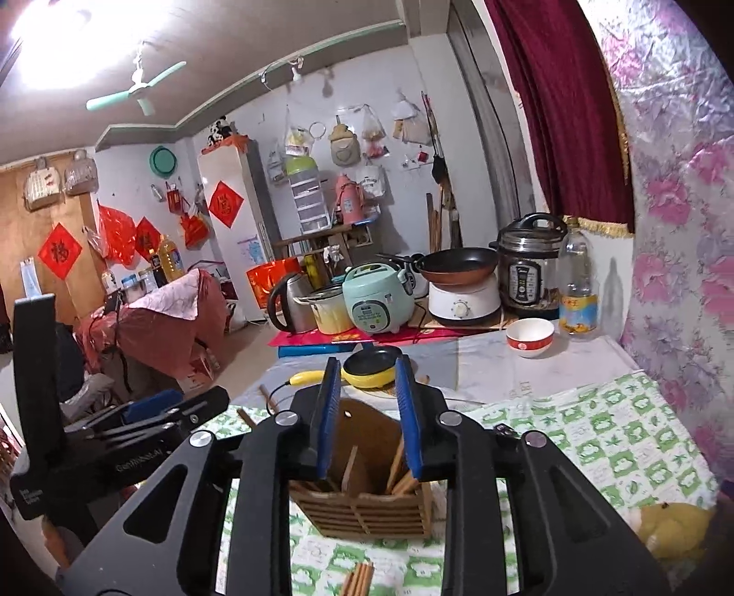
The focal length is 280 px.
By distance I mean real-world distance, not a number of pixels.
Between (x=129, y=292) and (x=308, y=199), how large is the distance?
146.4 centimetres

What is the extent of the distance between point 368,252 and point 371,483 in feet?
6.523

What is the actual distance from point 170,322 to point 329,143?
6.093 ft

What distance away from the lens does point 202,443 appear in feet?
0.207

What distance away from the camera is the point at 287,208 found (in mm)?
2456

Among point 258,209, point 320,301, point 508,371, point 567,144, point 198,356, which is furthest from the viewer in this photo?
point 258,209

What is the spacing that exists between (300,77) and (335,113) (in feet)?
1.662

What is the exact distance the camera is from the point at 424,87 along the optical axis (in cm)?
181.1

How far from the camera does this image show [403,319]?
86.3 centimetres

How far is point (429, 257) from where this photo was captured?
34.82 inches

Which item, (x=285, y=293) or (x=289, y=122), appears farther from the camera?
(x=289, y=122)

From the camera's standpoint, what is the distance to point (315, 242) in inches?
84.49

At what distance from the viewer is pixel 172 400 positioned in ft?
0.621

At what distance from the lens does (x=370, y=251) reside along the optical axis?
2.189m

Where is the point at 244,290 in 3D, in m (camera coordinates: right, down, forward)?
(-1.194, -0.031, 2.554)

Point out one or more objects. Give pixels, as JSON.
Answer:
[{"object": "yellow plush toy", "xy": [675, 527]}]

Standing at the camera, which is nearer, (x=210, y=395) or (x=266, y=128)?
(x=210, y=395)

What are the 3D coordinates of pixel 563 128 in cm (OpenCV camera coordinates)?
(58.1, -49.1, 58.0)
